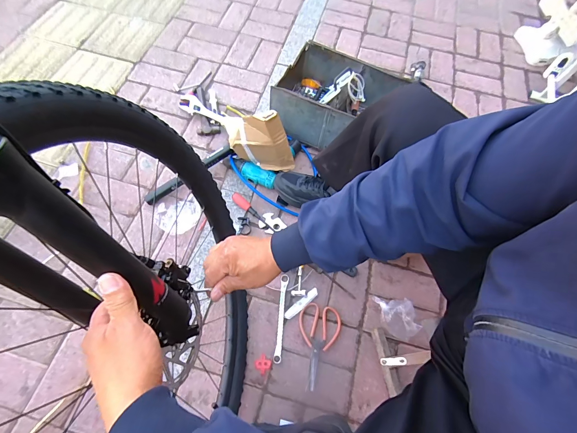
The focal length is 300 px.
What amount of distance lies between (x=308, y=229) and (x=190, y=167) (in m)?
0.31

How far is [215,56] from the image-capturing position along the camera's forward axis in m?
1.17

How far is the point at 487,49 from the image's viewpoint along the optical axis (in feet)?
4.09

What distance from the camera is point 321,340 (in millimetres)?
752

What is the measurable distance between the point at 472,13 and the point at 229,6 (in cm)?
107.7

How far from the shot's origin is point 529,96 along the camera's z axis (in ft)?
3.75

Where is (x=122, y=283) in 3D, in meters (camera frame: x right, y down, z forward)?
(-0.166, 0.067, 0.296)

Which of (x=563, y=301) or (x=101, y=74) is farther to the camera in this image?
(x=101, y=74)

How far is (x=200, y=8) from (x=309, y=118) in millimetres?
823

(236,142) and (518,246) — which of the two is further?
(236,142)

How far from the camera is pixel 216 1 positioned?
1.28 meters

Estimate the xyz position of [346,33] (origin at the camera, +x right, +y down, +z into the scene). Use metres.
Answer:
(0.244, -0.762, 1.237)

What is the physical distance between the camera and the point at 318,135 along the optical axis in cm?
94.3

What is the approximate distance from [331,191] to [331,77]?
1.701ft

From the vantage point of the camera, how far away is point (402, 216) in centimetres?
35.2

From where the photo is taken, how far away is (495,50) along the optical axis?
123.8cm

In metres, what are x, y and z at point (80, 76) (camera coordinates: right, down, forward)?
(-0.722, -0.485, 1.028)

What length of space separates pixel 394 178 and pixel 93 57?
4.032 feet

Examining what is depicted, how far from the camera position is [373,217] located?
370 millimetres

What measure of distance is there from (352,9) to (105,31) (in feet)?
3.38

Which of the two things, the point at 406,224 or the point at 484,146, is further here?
the point at 406,224

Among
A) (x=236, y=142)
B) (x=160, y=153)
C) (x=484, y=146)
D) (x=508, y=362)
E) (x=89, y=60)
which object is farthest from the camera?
(x=89, y=60)

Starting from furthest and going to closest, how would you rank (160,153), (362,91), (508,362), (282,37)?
(282,37)
(362,91)
(160,153)
(508,362)
